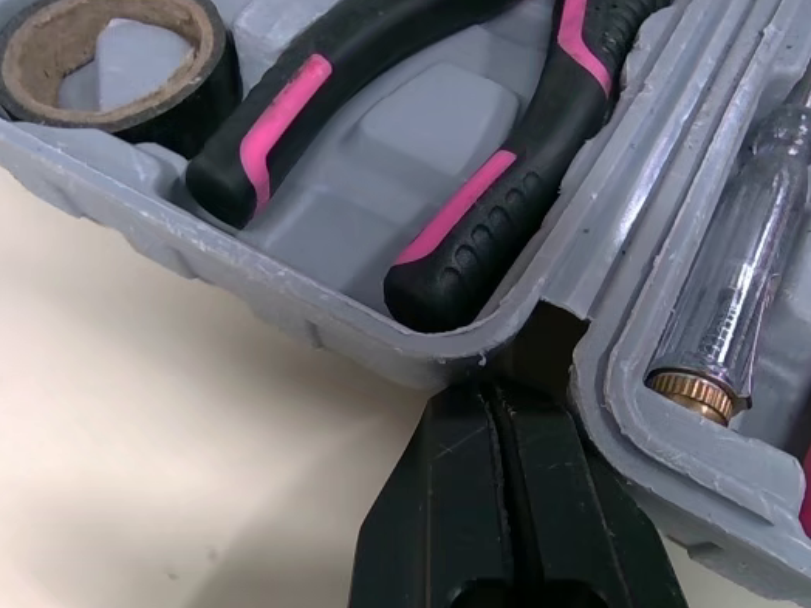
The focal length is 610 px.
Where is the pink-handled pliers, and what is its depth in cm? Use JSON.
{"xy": [441, 214], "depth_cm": 9.4}
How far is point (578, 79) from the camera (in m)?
0.106
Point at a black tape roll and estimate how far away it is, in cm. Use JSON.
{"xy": [197, 75], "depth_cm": 10.6}
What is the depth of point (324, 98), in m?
0.106
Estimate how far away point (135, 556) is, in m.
0.100
